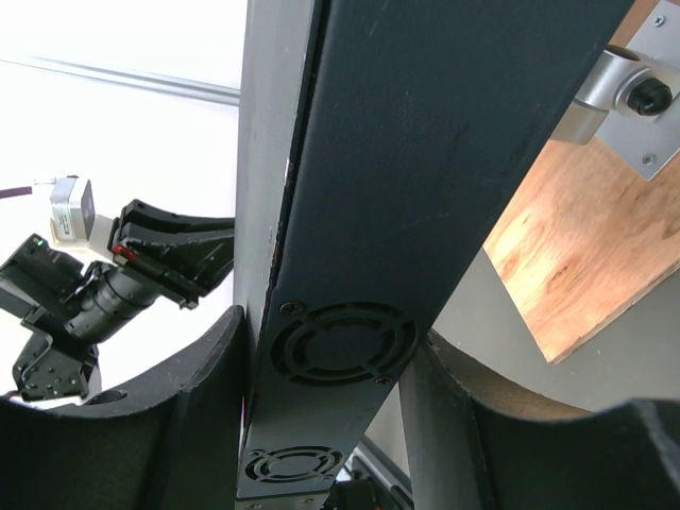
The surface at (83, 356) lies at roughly 42.3 centimeters from the camera.
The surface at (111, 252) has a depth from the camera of 36.3 centimeters.
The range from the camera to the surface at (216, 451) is 8.2 centimeters.
